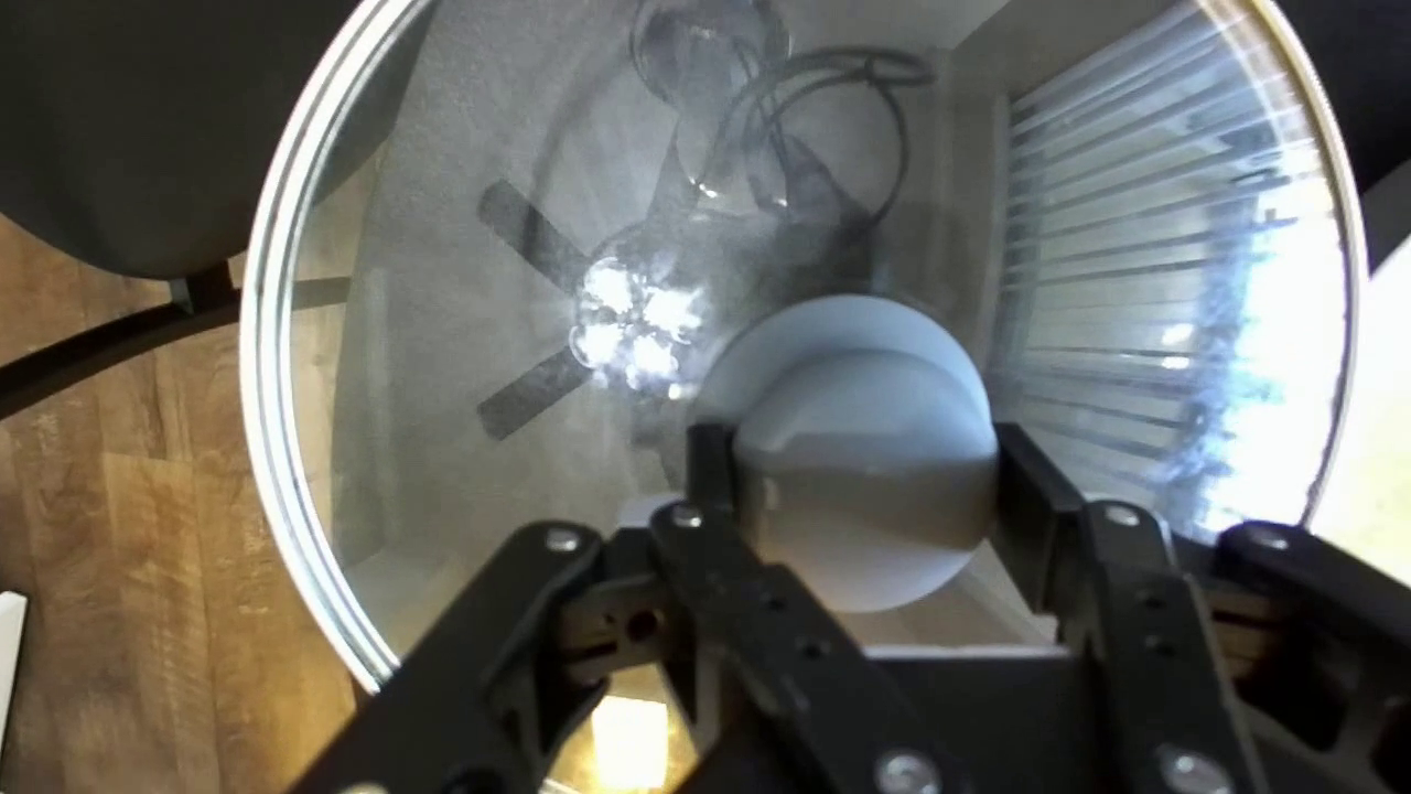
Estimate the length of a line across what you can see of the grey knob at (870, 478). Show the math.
Actual span ≈ 6.4 cm
Edge pixels: (805, 303), (915, 600)
Span in pixels = sqrt((915 - 805)^2 + (600 - 303)^2) = 317 px
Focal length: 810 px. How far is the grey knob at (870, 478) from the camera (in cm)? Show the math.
Depth = focal length * actual span / span in pixels = 810 * 6.4 / 317 = 16.4 cm
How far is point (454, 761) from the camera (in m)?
0.079
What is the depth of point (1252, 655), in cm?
11.6
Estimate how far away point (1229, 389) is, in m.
0.211
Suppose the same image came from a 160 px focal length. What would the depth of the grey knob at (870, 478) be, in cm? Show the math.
Depth = focal length * actual span / span in pixels = 160 * 6.4 / 317 = 3.2 cm
